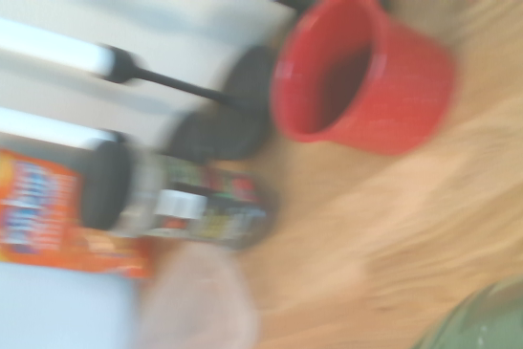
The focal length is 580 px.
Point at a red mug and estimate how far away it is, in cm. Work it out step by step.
Position in the image: (328, 78)
Edges: (278, 61), (452, 88)
Apparent size = sqrt((452 - 278)**2 + (88 - 61)**2) = 176 px
Actual size ~ 11.5 cm
Depth = focal length * actual size / apparent size = 580 * 11.5 / 176 = 37.9 cm
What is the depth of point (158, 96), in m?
0.642
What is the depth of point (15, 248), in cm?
62.8
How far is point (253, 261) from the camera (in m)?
0.503
